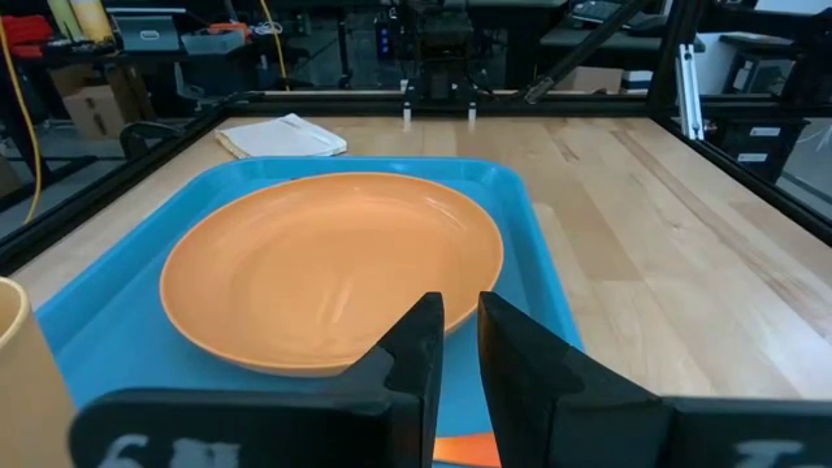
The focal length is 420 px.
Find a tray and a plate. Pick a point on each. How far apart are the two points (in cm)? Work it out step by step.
Tray: at (120, 349), depth ≈ 28.1 cm
Plate: at (295, 273), depth ≈ 34.7 cm
Gap in the image plane ≈ 11.0 cm
Depth gap = 34.7 - 28.1 = 6.6 cm
Total distance = sqrt(gap in the image plane^2 + depth gap^2) = sqrt(11.0^2 + 6.6^2) = 12.8 cm
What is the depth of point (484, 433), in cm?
22.9
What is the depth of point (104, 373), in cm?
26.3
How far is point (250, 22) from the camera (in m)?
2.293
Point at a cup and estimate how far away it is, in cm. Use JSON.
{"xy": [35, 403], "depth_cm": 15.7}
